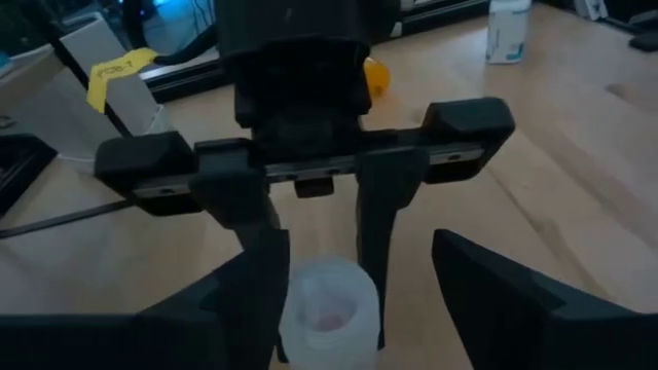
Would you say the spot at pixel <492, 339> is behind the spot at pixel <369, 319>, depth-wise, from the camera's view?
A. No
B. Yes
A
Tell me how far into the scene the spot at pixel <257, 133> sits, measured from the camera.
A. 6.1 inches
B. 8.7 inches
C. 4.3 inches
A
The spot at pixel <388, 238> vs the spot at pixel <479, 286>: how much deeper into the scene is the first?
A. 1.7 inches
B. 2.4 inches
B
Find the depth of the spot at pixel <324, 319>.
A. 4.1 inches
B. 2.3 inches
C. 1.3 inches
A
What distance separates the spot at pixel <319, 168> from the camera?
A. 6.3 inches
B. 2.0 inches
C. 11.3 inches
D. 3.6 inches
A
